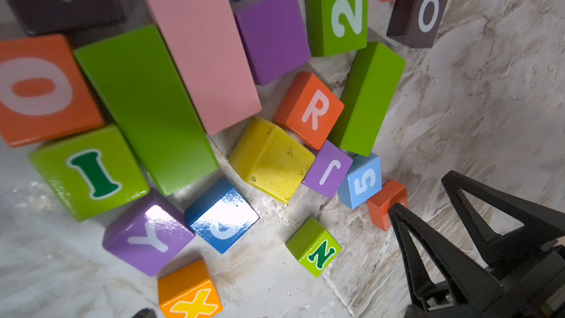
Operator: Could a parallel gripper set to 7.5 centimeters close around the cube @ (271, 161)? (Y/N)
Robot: Y
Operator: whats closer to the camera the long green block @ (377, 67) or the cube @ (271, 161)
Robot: cube
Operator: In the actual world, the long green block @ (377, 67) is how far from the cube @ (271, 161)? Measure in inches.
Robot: 3.4
